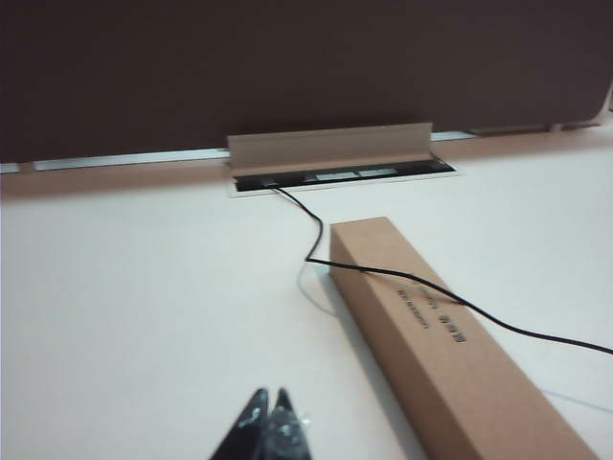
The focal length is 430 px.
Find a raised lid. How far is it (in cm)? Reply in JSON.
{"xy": [330, 153], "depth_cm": 78.0}
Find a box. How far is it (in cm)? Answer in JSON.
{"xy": [431, 345], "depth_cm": 31.9}
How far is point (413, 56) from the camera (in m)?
0.750
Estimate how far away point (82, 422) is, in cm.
33.3
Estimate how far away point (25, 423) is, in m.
0.330
